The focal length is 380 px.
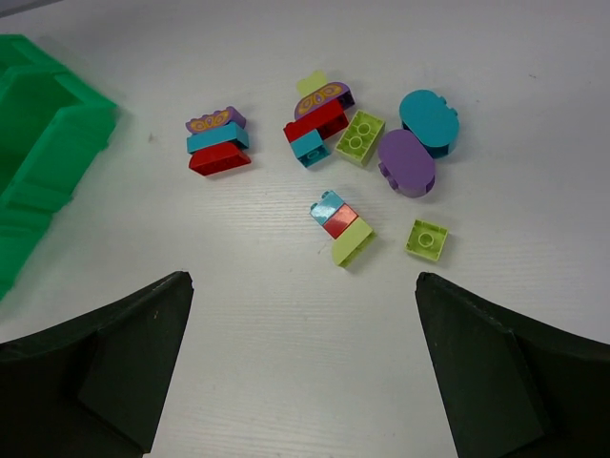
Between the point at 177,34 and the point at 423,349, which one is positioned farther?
the point at 177,34

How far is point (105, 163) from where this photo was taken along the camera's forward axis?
0.50m

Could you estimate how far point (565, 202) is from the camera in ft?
1.06

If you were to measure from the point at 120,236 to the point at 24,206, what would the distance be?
0.12 m

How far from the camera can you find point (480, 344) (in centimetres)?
9.4

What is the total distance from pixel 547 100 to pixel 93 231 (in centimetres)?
53.4

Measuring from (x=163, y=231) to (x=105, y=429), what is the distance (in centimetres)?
38.7

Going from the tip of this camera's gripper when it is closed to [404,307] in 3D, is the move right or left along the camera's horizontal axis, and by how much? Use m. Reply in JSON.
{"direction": "right", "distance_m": 0.096}

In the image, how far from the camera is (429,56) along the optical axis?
38.7 cm

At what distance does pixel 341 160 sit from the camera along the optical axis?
0.40m

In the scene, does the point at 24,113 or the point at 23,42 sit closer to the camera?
the point at 24,113

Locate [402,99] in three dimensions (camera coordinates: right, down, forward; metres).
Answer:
(0.096, -0.121, 0.355)

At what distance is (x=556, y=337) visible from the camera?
8.1 cm

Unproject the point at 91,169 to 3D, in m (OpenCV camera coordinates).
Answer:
(-0.288, -0.079, 0.509)

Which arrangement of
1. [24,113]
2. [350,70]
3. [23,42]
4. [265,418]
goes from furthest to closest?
[23,42] → [24,113] → [350,70] → [265,418]

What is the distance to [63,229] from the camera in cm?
50.6

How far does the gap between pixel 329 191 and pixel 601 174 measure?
0.24 meters

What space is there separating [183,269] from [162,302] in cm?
32.7

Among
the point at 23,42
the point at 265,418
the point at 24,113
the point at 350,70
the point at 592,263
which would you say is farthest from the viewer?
the point at 23,42

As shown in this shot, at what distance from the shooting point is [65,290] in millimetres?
486

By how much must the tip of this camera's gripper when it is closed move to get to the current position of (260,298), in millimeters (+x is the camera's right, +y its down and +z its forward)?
(-43, 54, 249)

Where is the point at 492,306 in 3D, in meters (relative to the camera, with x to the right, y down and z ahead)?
(0.053, 0.022, 0.103)

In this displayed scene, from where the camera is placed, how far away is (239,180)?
0.43m

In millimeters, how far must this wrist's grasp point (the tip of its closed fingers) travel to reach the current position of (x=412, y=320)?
232

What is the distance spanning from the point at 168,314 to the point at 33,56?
0.58 meters

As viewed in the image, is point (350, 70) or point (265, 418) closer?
point (265, 418)

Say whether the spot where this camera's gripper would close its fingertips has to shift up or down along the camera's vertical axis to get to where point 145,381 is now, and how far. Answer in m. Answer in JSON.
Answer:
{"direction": "down", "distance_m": 0.024}
